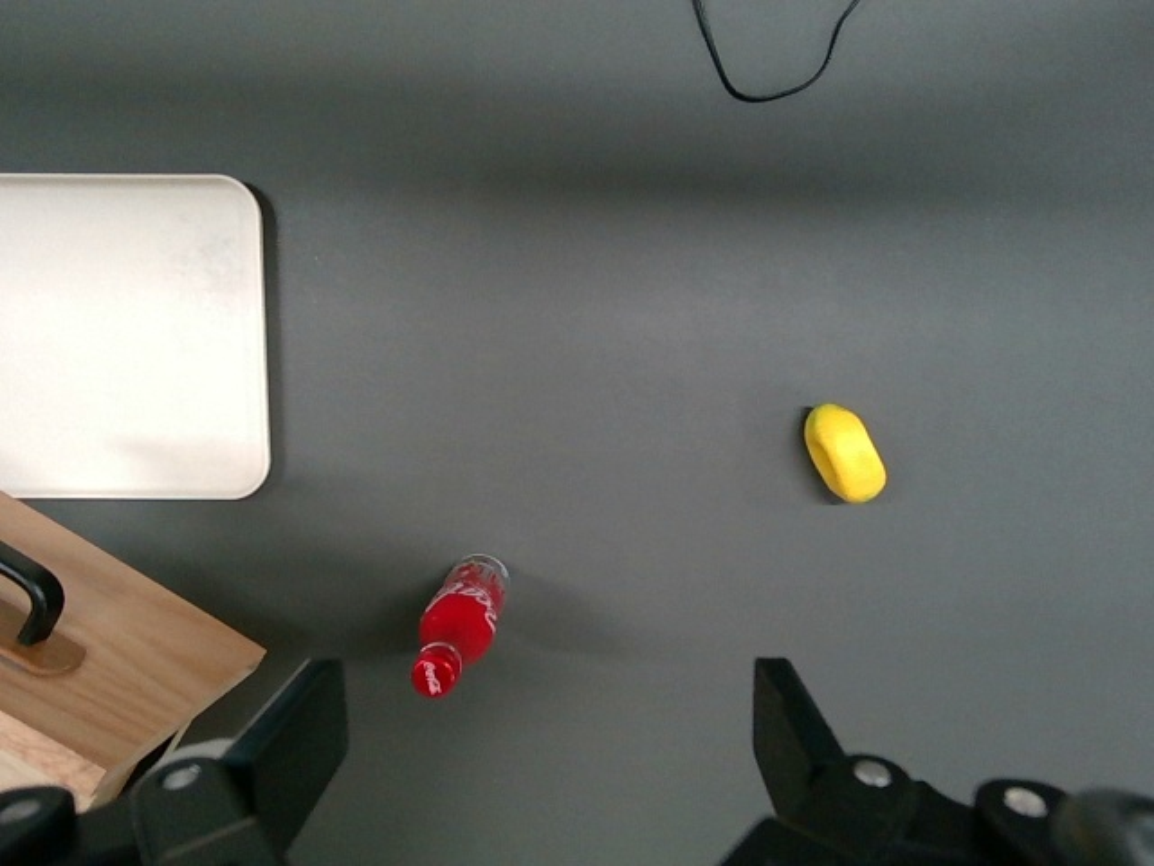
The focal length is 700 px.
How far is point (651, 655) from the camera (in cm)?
61.7
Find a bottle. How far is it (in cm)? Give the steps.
Position in the image: (458, 621)
Edges: (428, 607), (490, 648)
Apparent span = √((490 - 428)² + (648 - 607)²) = 74 px
Physical span ≈ 5.2 cm
Depth = focal length · physical span / apparent span = 700 · 5.2 / 74 = 49.2 cm
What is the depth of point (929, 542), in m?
0.609
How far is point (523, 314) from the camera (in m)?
0.586
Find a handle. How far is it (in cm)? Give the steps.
Position in the image: (47, 598)
Edges: (25, 554), (45, 638)
Apparent span = √((45 - 25)² + (638 - 554)²) = 86 px
Physical span ≈ 4.2 cm
Depth = focal length · physical span / apparent span = 700 · 4.2 / 86 = 34.2 cm
